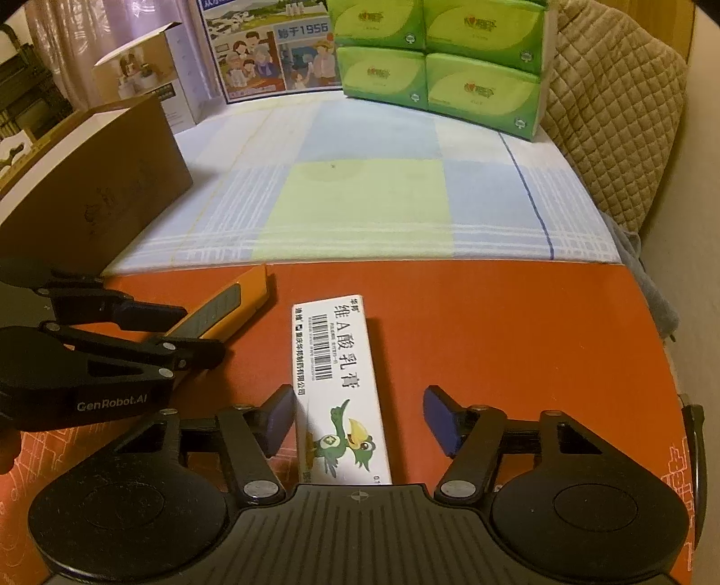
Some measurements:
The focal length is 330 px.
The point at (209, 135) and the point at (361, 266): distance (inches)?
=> approx. 13.9 inches
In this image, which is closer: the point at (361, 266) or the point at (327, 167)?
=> the point at (361, 266)
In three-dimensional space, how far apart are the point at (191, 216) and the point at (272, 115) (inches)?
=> approx. 8.7 inches
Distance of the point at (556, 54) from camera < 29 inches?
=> yes
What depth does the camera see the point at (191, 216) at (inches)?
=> approx. 11.3 inches
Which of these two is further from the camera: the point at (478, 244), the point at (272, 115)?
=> the point at (272, 115)
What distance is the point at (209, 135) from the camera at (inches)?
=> approx. 15.7 inches
